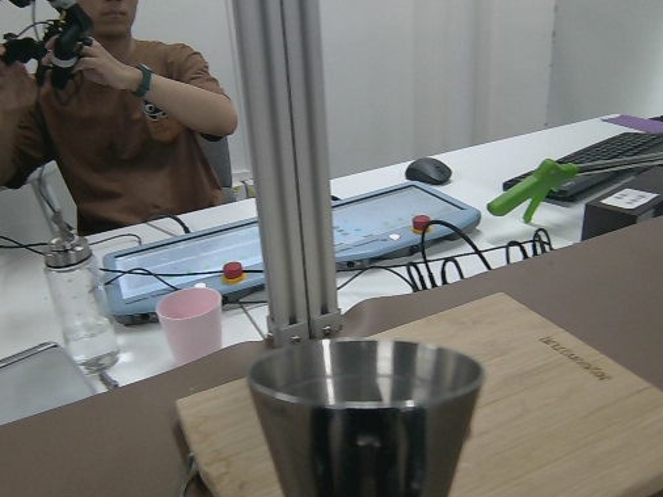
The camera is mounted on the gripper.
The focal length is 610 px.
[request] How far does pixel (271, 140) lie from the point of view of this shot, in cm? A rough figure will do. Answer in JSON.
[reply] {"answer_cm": 49}
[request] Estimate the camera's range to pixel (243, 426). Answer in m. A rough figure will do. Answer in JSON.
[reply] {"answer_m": 0.45}
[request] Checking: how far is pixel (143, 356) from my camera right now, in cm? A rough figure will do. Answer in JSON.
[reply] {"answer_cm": 77}
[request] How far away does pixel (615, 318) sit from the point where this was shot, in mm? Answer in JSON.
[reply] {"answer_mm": 583}
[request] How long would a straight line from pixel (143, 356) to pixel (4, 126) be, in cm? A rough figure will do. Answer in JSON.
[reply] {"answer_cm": 76}
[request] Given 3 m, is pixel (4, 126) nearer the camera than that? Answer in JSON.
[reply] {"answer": true}
